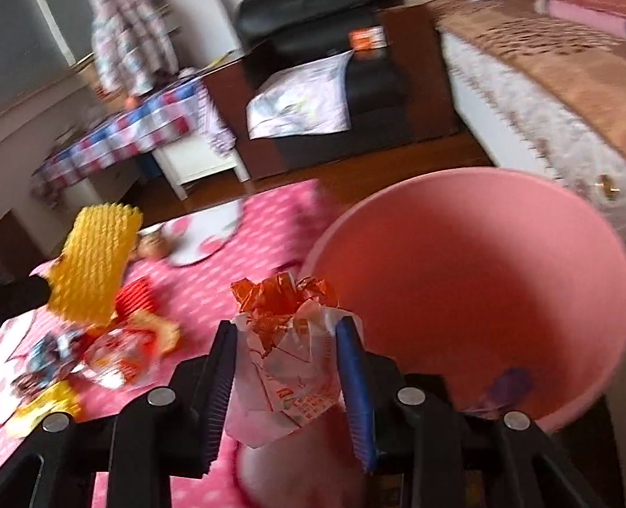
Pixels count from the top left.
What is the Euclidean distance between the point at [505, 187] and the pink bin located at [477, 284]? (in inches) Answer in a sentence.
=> The direct distance between the point at [505, 187] and the pink bin located at [477, 284] works out to 4.5in.
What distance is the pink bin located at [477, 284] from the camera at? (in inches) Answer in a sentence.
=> In camera coordinates, the pink bin located at [477, 284] has a depth of 13.3in.
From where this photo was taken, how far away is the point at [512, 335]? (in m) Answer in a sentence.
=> The point at [512, 335] has a depth from the camera of 0.340m.
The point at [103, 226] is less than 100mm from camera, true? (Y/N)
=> N
